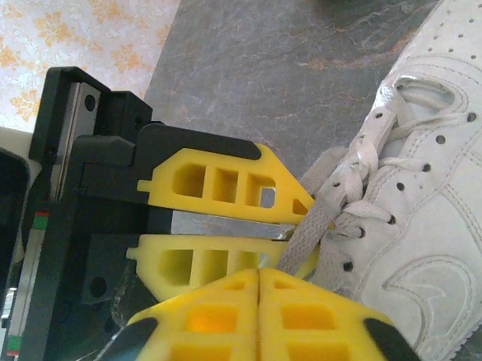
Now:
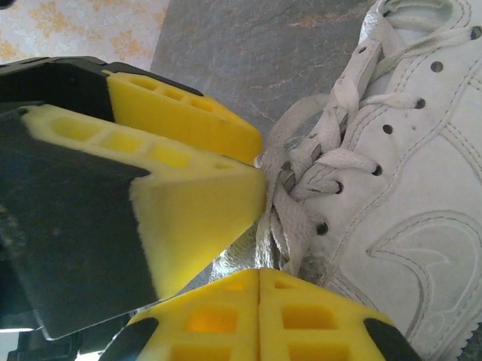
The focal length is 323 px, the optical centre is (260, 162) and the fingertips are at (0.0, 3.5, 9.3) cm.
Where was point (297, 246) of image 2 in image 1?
[330, 281]
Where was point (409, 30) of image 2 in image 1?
[418, 105]
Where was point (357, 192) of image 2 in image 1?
[376, 237]
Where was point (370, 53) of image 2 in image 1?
[387, 121]
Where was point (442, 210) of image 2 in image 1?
[441, 254]
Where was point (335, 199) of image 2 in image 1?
[359, 242]
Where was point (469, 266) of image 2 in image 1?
[460, 300]
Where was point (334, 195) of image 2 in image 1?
[358, 239]
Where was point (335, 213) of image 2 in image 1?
[359, 254]
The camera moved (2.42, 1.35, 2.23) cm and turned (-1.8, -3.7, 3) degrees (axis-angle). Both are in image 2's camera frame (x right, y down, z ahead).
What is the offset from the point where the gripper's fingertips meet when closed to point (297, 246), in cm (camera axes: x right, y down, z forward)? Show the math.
Same point in image 1: (330, 281)
Lens distortion: small
With the camera's turn undone = (330, 281) rotated by (1.8, 3.7, -3) degrees = (357, 267)
Disparity in x = 357 - 297 = 60 px
Pixels from centre = 357 - 260 = 97 px
Depth = (focal length * move right - pixels from centre * move ahead) / disparity = (323 * 2.42 - 97 * 2.23) / 60 = (781.66 - 216.31) / 60 = 565.35 / 60 = 9.4 cm
Right of the camera = (x - centre x) * depth / focal length = (297 - 260) * 9.4 / 323 = 1.1 cm
Down from the camera = (y - centre y) * depth / focal length = (246 - 162) * 9.4 / 323 = 2.4 cm
Offset = (right, down, depth) - fingertips = (1.1, 2.4, 9.4) - (0.0, 3.5, 9.3) = (1.1, -1.1, 0.1) cm
Between the fingers? maybe
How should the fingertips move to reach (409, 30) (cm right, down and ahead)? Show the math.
Same point in image 1: (418, 105)
Lens distortion: small
With the camera's turn undone = (418, 105) rotated by (1.8, 3.7, -3) degrees = (442, 83)
Disparity in y = 83 - 30 = 53 px
Pixels from centre = 83 - 162 = -79 px
Depth = (focal length * move down - pixels from centre * move ahead) / disparity = (323 * 1.35 - (-79) * 2.23) / 53 = (436.05 - (-176.17)) / 53 = 612.22 / 53 = 11.6 cm
Right of the camera = (x - centre x) * depth / focal length = (409 - 260) * 11.6 / 323 = 5.4 cm
Down from the camera = (y - centre y) * depth / focal length = (30 - 162) * 11.6 / 323 = -4.7 cm
Offset = (right, down, depth) - fingertips = (5.4, -4.7, 11.6) - (0.0, 3.5, 9.3) = (5.4, -8.2, 2.3) cm
Between the fingers? no
